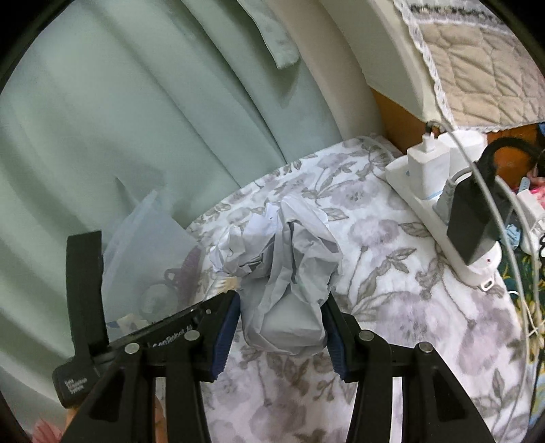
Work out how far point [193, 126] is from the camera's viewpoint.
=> 0.324 meters
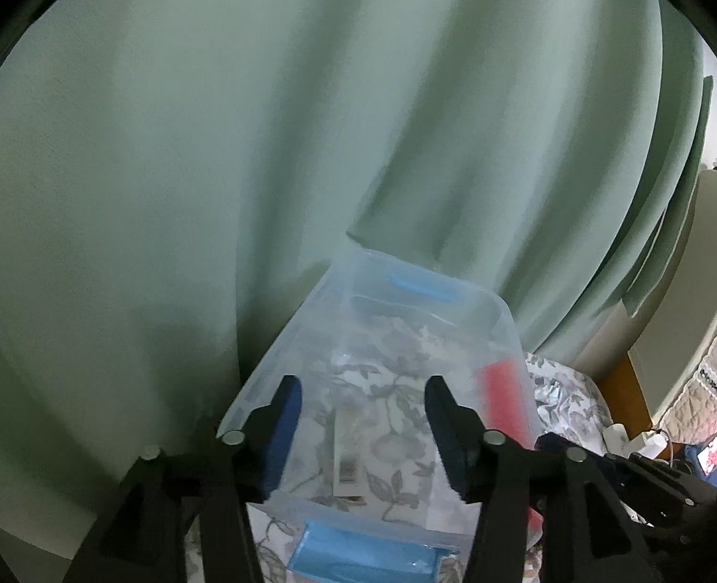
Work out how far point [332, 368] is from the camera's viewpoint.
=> 0.404 meters
